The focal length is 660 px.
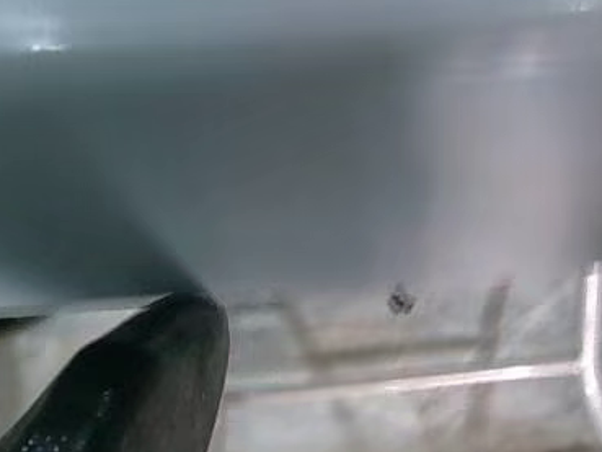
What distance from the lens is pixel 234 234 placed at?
8.5 cm

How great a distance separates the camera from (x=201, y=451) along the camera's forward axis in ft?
0.291

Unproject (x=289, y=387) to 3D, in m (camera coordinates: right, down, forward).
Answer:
(-0.014, 0.214, 0.878)

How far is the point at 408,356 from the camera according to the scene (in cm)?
87.8

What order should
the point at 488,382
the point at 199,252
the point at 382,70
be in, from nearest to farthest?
the point at 382,70
the point at 199,252
the point at 488,382

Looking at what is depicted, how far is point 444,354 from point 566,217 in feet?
2.710

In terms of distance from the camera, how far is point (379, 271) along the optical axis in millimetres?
90

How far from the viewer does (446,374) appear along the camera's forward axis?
85.2cm

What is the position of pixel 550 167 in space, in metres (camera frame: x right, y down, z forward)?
(0.029, -0.007, 0.073)

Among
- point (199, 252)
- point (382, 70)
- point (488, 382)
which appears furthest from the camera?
point (488, 382)

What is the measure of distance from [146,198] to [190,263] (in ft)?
0.038

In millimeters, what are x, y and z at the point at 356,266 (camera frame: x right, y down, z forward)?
(8, 5, 89)

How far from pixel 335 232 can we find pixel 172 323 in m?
0.023

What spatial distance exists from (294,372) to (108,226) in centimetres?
82.9

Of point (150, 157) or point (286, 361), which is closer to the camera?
point (150, 157)

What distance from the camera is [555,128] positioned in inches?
2.74

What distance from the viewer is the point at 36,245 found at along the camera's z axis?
3.37 inches

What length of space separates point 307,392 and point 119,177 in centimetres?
82.8

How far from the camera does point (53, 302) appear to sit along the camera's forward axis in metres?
0.096

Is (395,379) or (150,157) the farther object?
(395,379)

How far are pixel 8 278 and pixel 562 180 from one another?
0.070 metres

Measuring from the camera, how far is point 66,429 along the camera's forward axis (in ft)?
0.217

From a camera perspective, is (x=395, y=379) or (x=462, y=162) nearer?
(x=462, y=162)
